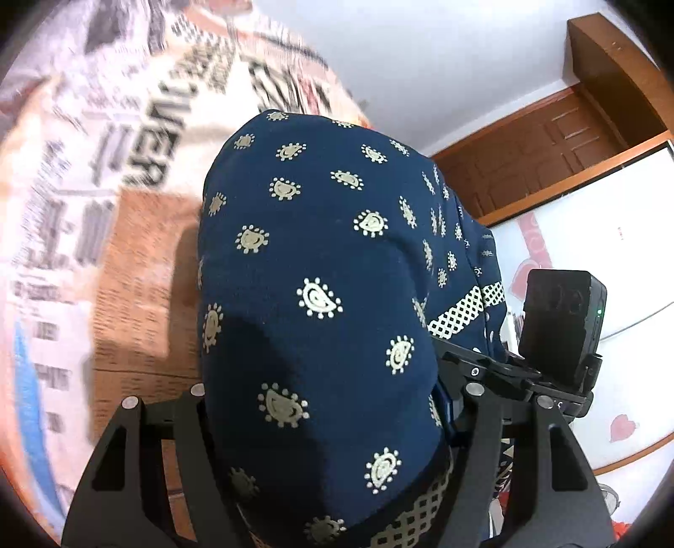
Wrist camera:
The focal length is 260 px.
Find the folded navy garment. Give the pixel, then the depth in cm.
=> 319,269, 7 centimeters
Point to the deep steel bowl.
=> no deep steel bowl in this image
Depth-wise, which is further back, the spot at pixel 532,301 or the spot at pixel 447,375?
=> the spot at pixel 532,301
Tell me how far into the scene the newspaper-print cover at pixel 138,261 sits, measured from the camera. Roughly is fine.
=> about 16 centimeters
